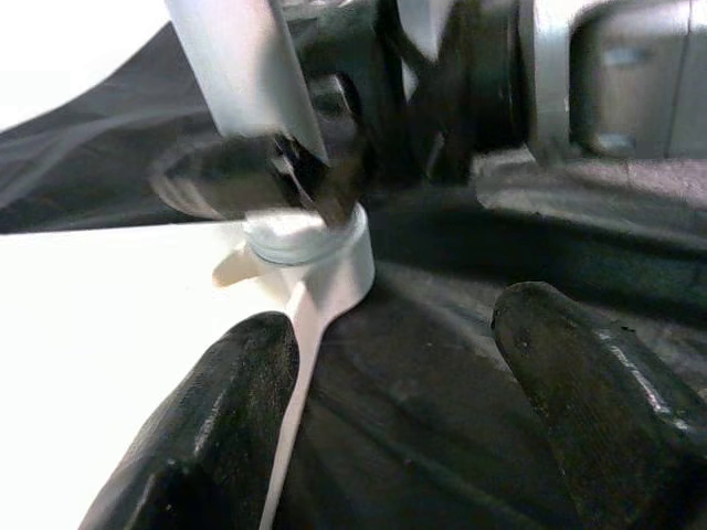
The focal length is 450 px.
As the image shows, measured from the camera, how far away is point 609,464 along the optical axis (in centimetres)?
6.4

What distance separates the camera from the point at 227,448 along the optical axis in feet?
0.20

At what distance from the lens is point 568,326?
0.08 metres

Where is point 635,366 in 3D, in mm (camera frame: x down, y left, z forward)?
(14, -40, 64)

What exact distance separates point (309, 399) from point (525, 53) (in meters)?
0.15

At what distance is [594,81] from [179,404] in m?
0.12

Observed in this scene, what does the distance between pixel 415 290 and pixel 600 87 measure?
125 millimetres

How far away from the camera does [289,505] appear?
0.16 meters

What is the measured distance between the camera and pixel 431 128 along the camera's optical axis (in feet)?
0.43

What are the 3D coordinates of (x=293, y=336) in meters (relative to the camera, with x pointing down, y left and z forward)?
(0.015, 0.014, 0.099)

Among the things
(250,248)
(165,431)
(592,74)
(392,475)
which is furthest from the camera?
(250,248)

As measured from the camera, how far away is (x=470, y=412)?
172 mm

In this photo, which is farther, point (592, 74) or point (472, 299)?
point (472, 299)

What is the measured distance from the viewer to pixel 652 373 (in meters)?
0.06

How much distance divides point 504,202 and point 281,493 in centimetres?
18.2

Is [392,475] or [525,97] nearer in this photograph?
[525,97]

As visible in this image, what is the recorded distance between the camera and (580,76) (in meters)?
0.12

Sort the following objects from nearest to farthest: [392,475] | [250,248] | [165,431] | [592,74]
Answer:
1. [165,431]
2. [592,74]
3. [392,475]
4. [250,248]

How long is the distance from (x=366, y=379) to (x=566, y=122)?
0.407ft

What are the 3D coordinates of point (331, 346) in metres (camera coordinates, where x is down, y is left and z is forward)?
(0.036, 0.011, 0.207)

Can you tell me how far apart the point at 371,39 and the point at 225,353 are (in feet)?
0.30

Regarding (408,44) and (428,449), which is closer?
(408,44)

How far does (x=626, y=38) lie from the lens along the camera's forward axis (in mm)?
106
